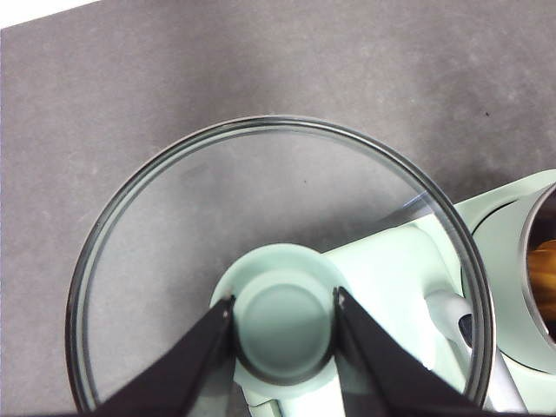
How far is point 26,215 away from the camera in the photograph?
15.91 inches

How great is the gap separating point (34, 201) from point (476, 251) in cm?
41.8

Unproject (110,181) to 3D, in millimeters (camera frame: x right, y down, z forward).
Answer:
(-183, -29, 416)

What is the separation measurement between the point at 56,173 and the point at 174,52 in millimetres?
185

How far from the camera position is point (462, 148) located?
44.2cm

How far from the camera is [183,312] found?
1.279 ft

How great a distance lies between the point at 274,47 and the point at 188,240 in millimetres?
243

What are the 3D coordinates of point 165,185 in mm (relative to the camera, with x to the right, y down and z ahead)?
(-126, -25, 418)

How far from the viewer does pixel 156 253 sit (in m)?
0.402

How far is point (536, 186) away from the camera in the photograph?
1.237 ft

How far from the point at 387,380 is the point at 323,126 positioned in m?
0.108

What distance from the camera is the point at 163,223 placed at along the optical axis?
0.409 metres

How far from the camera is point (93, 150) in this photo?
1.387ft

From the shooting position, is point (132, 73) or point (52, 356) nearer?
point (52, 356)

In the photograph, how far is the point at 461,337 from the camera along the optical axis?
0.899 feet

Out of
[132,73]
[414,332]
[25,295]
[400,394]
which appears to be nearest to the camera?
[400,394]

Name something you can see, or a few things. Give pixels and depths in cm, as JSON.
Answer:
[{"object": "lid", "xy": [260, 208], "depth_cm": 41.8}]

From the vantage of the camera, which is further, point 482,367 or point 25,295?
point 25,295
